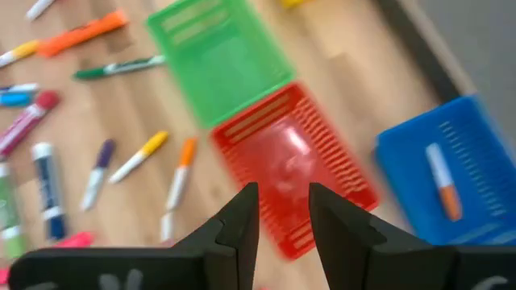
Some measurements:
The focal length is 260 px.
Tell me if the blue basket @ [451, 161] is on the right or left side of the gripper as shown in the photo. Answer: right
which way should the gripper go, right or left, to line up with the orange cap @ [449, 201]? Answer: right
